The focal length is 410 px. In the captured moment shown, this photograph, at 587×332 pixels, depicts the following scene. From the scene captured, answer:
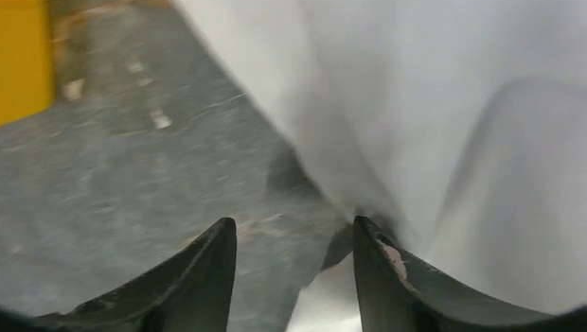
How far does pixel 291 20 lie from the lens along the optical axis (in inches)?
5.51

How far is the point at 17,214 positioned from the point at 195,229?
124 mm

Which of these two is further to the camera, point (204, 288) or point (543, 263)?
point (543, 263)

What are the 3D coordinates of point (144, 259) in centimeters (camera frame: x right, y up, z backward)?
(-7.7, -4.8, -21.0)

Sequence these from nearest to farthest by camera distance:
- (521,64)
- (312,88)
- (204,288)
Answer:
(204,288)
(521,64)
(312,88)

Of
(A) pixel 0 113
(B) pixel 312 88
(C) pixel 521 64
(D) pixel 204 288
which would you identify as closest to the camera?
(D) pixel 204 288

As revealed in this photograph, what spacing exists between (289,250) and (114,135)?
9.6 cm

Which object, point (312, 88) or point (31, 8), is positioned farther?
point (31, 8)

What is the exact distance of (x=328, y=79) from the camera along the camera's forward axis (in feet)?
0.466

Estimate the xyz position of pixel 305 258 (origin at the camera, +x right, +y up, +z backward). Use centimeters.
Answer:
(0.5, -4.0, -17.3)

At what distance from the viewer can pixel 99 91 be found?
0.182 meters

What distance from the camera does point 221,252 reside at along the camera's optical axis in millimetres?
115

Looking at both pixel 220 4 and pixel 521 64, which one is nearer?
pixel 521 64

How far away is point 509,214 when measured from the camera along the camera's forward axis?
5.32 inches

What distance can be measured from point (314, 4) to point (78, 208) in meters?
0.163

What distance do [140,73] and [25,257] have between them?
0.524ft

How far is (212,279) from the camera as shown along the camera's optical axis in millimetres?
104

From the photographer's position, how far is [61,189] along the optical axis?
0.705 ft

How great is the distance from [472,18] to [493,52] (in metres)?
0.012

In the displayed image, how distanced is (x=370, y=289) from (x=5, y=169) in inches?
8.55

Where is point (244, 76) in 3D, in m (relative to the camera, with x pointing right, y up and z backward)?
(-0.018, 0.034, -0.154)

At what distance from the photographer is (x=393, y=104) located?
0.136m

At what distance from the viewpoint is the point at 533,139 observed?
0.125 metres
